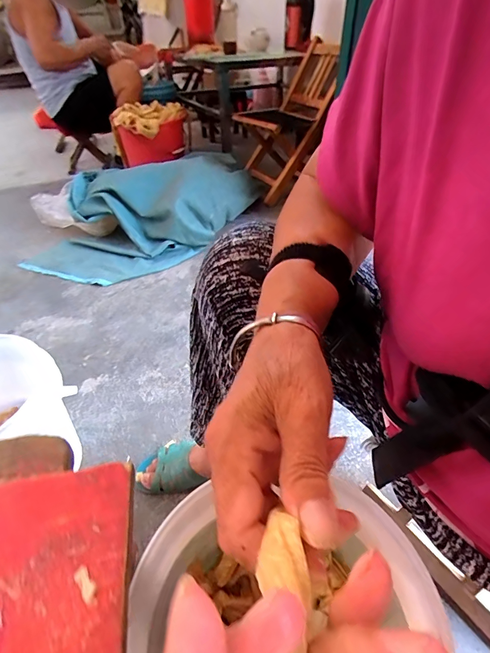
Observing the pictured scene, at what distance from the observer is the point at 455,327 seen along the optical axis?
197mm

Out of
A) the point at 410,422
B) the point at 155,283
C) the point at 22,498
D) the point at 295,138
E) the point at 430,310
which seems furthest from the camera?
the point at 295,138

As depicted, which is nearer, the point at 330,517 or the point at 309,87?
the point at 330,517

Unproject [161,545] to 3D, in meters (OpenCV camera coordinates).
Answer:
(-0.081, 0.212, 0.340)

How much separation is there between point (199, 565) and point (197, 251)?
1002 millimetres

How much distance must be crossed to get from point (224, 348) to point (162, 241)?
92.0cm

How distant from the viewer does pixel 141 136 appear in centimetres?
160.5

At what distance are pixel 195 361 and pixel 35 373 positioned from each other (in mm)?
376

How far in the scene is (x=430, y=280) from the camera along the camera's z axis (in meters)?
0.207

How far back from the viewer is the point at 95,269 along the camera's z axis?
1.119 meters

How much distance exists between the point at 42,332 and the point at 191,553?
750 mm

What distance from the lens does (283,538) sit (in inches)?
5.19

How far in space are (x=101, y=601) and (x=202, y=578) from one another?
346 mm

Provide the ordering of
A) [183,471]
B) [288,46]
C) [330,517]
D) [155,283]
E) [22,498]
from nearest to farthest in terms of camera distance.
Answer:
[330,517]
[22,498]
[183,471]
[155,283]
[288,46]

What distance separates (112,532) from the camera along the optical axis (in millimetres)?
158

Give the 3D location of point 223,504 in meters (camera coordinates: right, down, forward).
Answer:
(-0.009, 0.075, 0.149)

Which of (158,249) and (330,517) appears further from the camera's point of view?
(158,249)

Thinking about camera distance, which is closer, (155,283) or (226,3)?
(155,283)

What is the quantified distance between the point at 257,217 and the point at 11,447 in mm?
1379

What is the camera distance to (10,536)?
15.8cm

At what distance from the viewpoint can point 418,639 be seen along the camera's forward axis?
8.7cm

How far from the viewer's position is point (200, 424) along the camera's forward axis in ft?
1.706

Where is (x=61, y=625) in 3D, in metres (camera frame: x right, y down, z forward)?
(-0.070, 0.114, 0.134)
